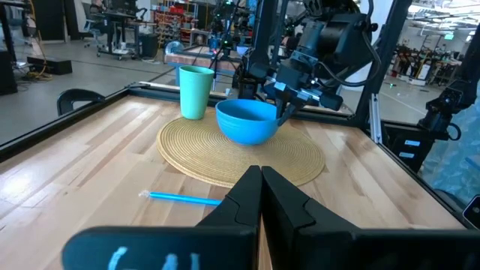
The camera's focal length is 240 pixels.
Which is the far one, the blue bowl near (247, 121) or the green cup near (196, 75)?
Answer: the green cup
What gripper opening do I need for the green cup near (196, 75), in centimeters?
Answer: 7.1 cm
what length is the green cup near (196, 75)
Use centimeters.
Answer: 13.8 cm
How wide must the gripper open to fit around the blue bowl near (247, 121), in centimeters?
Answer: 12.9 cm
